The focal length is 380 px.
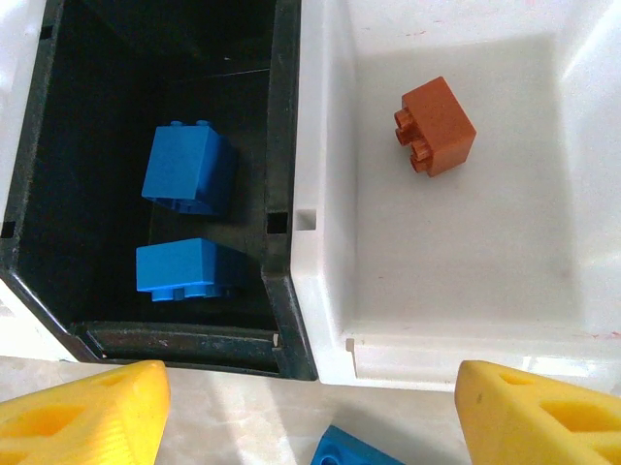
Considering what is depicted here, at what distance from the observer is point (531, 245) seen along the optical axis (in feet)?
0.57

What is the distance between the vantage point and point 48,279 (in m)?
0.16

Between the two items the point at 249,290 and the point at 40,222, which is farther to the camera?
the point at 249,290

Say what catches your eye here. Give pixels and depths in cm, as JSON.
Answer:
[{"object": "adjoining white bin", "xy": [466, 252], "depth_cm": 17.9}]

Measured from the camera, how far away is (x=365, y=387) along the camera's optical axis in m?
0.18

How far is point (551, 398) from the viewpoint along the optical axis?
71mm

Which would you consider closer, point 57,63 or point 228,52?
point 57,63

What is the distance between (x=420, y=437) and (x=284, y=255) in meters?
0.12

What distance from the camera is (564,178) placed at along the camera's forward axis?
0.17 m

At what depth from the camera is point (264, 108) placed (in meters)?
0.22

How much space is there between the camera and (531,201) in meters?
0.18

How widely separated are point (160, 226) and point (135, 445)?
0.16m

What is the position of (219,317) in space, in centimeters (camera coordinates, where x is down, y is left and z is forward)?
(4.3, 4.8, 20.2)

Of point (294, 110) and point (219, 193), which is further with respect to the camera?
point (219, 193)

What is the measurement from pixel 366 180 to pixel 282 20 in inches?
3.38

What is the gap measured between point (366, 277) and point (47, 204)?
0.14 metres

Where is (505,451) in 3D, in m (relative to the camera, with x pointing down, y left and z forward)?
(0.041, -0.037, 0.073)

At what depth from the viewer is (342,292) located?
0.15 metres
